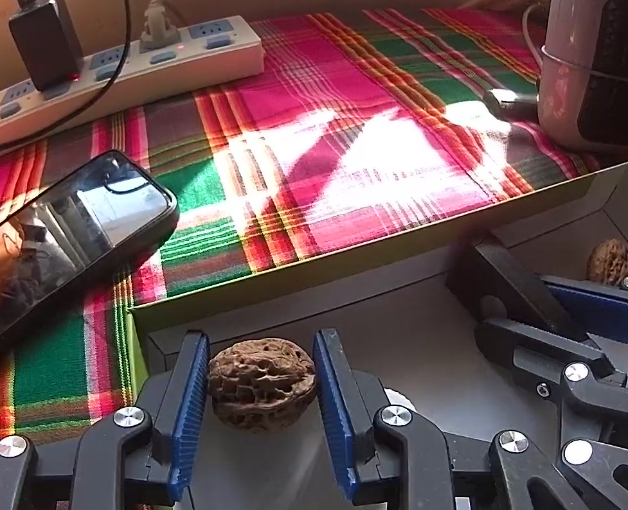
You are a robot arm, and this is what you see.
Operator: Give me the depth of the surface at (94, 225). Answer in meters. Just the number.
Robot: 0.163
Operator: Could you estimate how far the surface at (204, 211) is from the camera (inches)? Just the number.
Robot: 7.1
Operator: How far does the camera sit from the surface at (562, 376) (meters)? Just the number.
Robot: 0.093
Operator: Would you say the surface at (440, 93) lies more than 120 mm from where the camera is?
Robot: Yes.
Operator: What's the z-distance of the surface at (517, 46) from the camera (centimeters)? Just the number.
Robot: 32.8
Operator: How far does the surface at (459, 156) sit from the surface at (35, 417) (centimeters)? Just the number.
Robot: 24.3
